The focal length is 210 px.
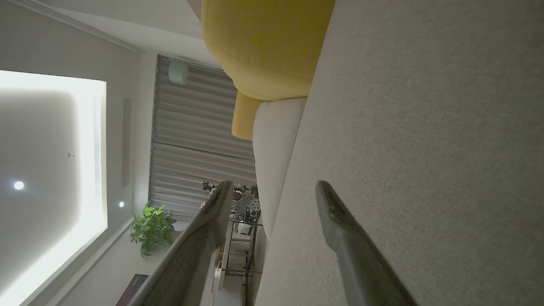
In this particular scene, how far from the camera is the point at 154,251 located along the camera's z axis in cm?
336.8

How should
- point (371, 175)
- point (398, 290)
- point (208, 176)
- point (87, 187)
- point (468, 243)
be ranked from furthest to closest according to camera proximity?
point (208, 176) → point (87, 187) → point (371, 175) → point (468, 243) → point (398, 290)

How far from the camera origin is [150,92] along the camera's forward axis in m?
3.49

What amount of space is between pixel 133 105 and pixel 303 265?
418.1 centimetres

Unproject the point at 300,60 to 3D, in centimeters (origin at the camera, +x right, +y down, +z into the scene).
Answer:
(7.7, -29.6, 56.2)

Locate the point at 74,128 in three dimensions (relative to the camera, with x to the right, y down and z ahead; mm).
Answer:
(-2314, -483, 2378)

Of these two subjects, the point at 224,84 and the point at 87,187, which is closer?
the point at 87,187

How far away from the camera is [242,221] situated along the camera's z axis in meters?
3.44

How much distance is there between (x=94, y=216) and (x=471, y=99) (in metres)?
4.07

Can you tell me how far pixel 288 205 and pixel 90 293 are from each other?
3423 millimetres

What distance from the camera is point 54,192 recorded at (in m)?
2.29

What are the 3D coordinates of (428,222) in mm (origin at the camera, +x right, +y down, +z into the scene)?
(103, 35, 136)

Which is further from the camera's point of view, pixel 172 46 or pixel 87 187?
pixel 87 187

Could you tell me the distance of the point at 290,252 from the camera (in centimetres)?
34.8

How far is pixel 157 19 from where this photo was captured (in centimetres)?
161.6

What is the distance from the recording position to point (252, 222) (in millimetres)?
3403

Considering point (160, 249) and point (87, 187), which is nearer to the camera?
point (87, 187)

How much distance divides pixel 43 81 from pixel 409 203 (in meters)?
2.98

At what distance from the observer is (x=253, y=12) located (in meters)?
0.51

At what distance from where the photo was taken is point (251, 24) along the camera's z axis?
0.52m

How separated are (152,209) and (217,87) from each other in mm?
2373

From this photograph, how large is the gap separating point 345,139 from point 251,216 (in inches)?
126.89

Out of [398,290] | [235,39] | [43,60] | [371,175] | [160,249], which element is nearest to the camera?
[398,290]
